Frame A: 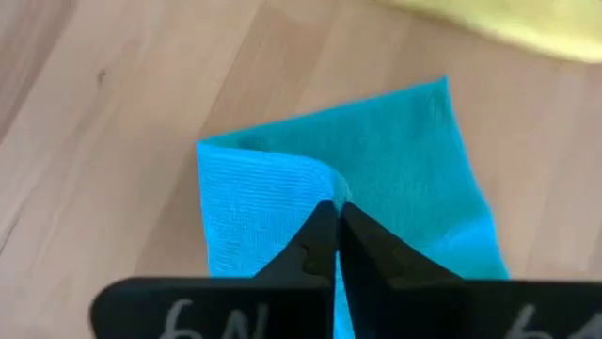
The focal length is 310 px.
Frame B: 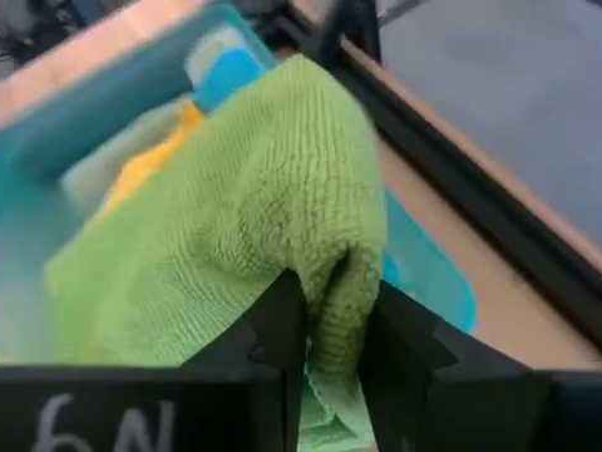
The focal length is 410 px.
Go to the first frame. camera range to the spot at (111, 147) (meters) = 0.166
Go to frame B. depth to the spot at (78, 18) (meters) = 1.630
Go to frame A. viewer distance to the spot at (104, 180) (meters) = 0.165
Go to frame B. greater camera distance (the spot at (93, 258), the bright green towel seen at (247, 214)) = spot at (93, 258)
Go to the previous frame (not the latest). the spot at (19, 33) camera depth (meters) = 0.161
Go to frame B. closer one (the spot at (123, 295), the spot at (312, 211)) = spot at (312, 211)
